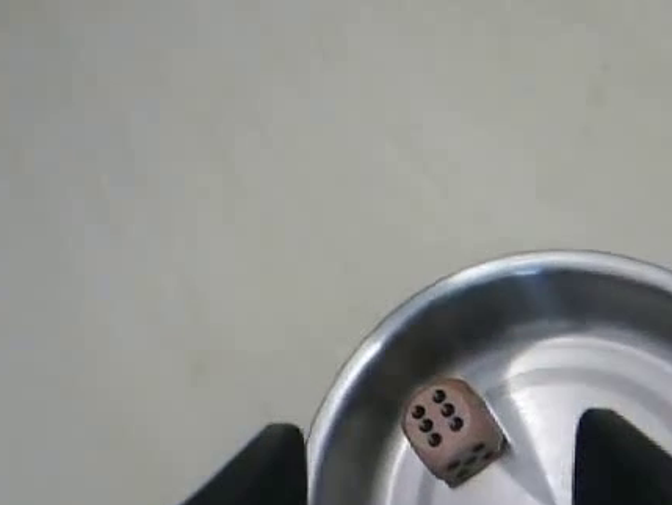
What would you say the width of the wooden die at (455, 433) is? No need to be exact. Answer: 31 mm
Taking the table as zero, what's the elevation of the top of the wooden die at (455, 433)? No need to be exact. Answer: 32 mm
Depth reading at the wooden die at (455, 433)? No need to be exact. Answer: 280 mm
